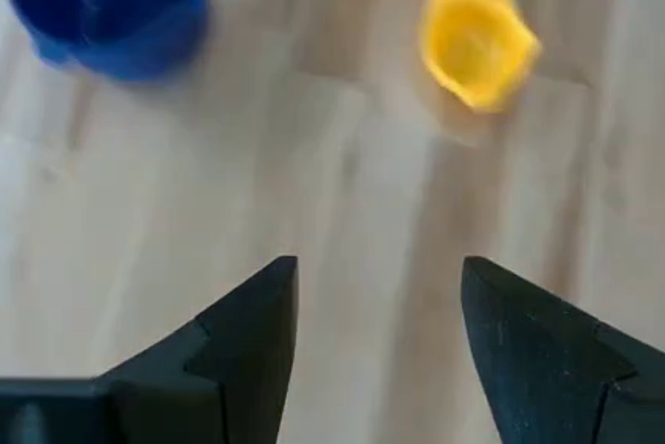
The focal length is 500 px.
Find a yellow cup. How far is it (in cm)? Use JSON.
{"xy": [476, 42], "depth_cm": 26.8}
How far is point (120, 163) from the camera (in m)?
0.26
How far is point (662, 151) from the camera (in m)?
0.27
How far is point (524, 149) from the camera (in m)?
0.27
